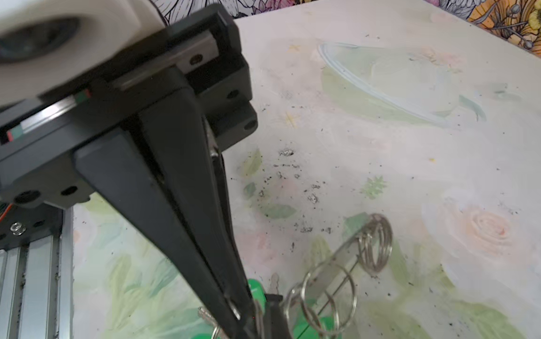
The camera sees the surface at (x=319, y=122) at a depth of 423 millimetres.
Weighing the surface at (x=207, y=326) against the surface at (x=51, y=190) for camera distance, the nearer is the surface at (x=51, y=190).
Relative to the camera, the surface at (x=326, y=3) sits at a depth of 664 millimetres.
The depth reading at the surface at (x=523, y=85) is 466 millimetres.
